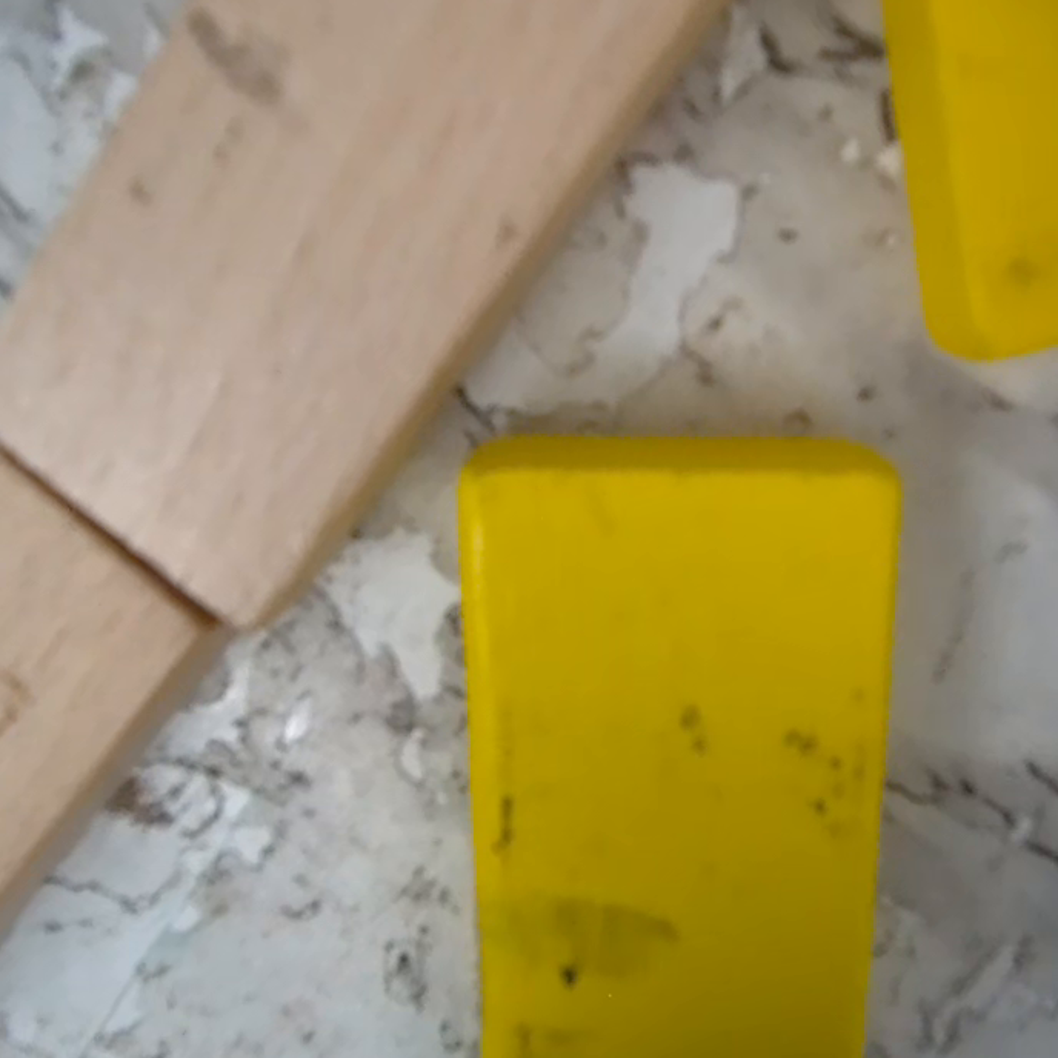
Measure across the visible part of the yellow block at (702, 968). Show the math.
Real size ≈ 2.8 cm
Edge pixels: (482, 968), (866, 968)
Size in the image = 866 - 482 = 384 px
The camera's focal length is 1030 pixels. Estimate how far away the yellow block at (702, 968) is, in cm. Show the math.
Depth = focal length * real size / size in the image = 1030 * 2.8 / 384 = 7.5 cm
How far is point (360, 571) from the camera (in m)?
0.086
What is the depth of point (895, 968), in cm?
9.3
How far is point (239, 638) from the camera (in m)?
0.088
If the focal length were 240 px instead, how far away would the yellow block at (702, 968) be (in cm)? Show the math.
Depth = focal length * real size / size in the image = 240 * 2.8 / 384 = 1.8 cm
